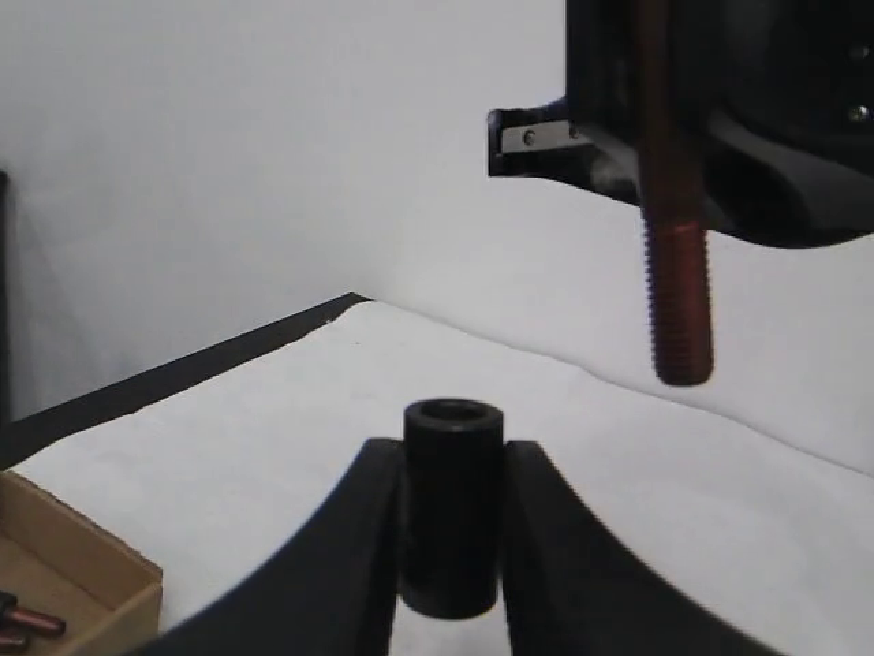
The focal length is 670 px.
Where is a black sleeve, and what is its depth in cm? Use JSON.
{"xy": [452, 533], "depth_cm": 10.6}
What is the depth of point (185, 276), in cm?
104.5
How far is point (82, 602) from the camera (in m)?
0.381
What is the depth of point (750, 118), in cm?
9.7
